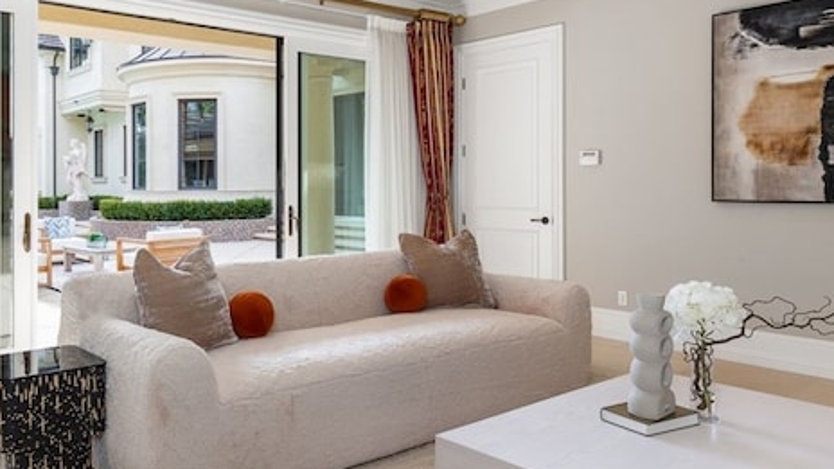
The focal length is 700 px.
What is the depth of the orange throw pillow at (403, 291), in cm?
381.4
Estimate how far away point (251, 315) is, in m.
3.20
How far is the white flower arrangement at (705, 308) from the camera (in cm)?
222.9
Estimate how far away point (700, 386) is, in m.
2.34
